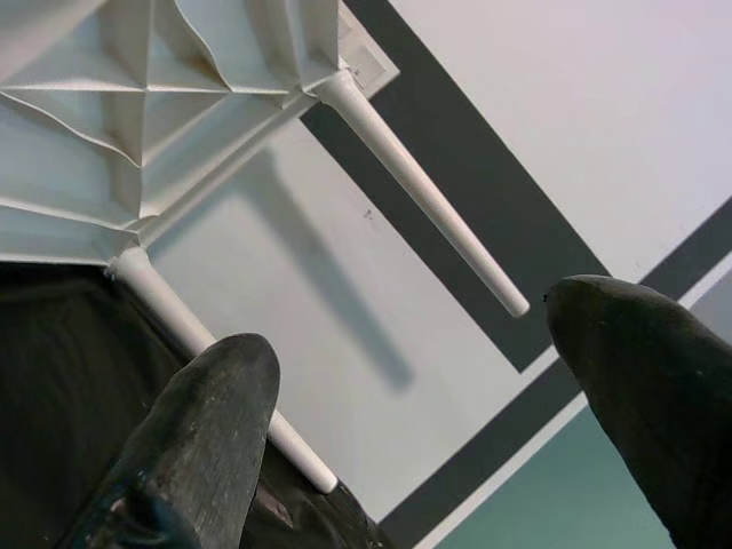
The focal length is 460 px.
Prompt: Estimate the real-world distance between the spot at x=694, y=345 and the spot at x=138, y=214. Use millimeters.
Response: 297 mm

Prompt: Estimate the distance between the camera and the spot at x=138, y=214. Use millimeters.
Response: 289 mm

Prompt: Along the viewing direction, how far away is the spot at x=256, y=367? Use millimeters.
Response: 88 mm

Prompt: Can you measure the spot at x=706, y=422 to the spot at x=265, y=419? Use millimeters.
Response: 71 mm

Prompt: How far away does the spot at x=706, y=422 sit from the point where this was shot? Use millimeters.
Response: 59 mm

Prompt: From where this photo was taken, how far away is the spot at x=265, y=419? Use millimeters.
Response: 90 mm

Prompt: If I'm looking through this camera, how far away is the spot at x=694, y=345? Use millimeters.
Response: 66 mm

